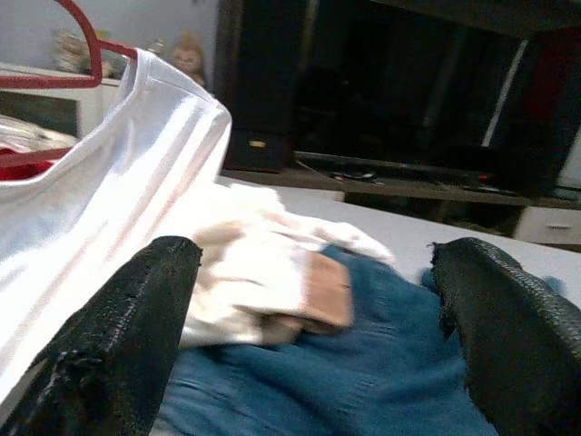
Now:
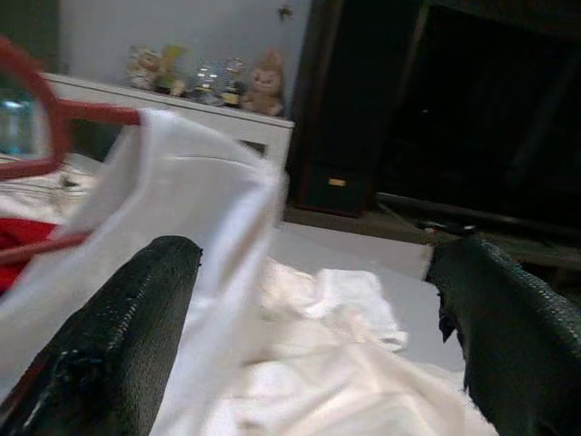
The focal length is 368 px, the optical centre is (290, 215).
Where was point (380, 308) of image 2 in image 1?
[274, 204]
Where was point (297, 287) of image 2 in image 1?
[215, 191]
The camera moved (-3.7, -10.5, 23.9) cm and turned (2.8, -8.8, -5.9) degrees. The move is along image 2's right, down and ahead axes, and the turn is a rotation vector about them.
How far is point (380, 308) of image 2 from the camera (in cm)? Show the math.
Same point in image 1: (274, 204)
Lens distortion: small
Without the rotation = (274, 204) rotated by (-2.8, 8.8, 5.9) degrees = (331, 223)
Disparity in y = 223 - 308 = -85 px
Pixels from centre = 223 - 215 = 8 px
Depth = (focal length · move down - pixels from centre · move ahead) / disparity = (368 · (-10.5) - 8 · 23.9) / (-85) = (-3864 - 191.2) / (-85) = -4055.2 / (-85) = 47.7 cm
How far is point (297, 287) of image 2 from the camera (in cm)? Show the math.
Same point in image 1: (215, 191)
Lens distortion: small
Without the rotation = (215, 191) rotated by (-2.8, 8.8, 5.9) degrees = (274, 205)
Disparity in y = 205 - 287 = -82 px
Pixels from centre = 205 - 215 = -10 px
Depth = (focal length · move down - pixels from centre · move ahead) / disparity = (368 · (-10.5) - (-10) · 23.9) / (-82) = (-3864 - (-239)) / (-82) = -3625 / (-82) = 44.2 cm
